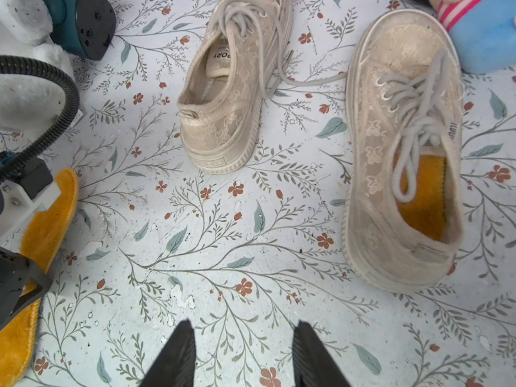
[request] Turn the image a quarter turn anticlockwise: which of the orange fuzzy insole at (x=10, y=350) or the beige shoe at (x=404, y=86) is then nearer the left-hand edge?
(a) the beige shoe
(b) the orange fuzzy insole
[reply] (a)
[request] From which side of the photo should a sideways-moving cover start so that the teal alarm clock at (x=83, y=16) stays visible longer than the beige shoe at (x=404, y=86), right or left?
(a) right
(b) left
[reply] (a)
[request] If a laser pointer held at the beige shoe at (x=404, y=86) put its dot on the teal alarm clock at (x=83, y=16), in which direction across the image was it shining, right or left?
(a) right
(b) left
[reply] (b)
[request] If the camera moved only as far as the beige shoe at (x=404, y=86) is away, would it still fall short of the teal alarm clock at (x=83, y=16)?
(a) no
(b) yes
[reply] (b)
